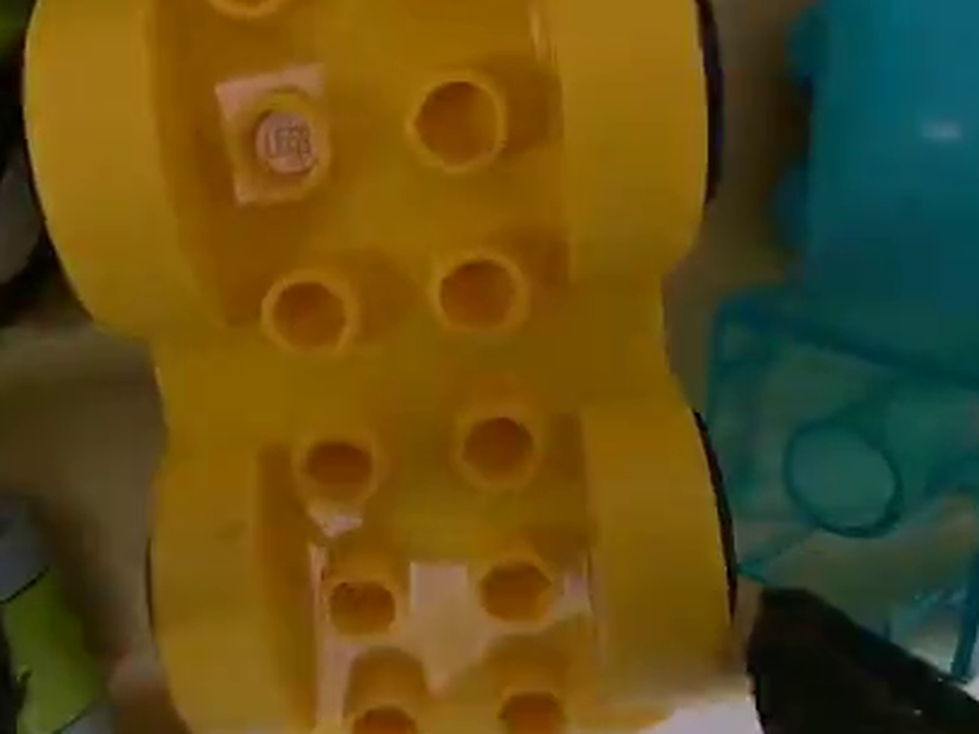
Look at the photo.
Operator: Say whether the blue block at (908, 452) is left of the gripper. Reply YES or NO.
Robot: NO
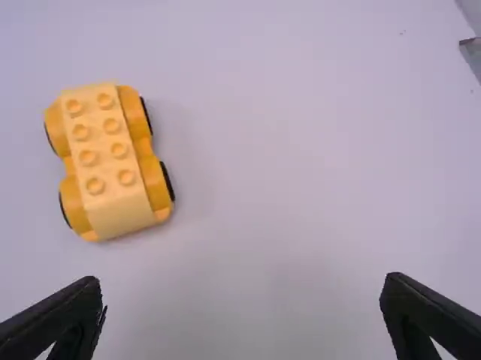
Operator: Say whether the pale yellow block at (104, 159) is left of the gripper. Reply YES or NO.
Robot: YES
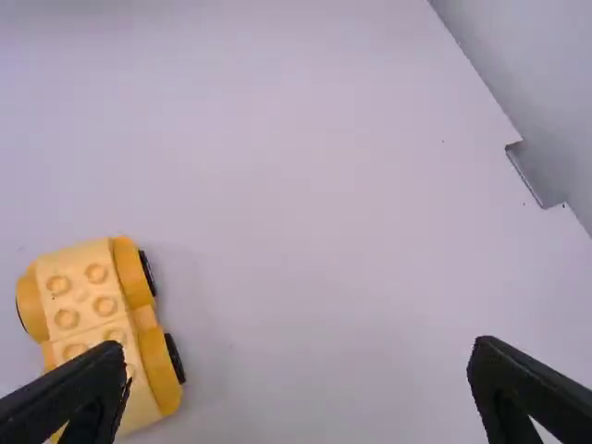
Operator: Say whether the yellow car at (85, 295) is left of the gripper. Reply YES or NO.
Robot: YES
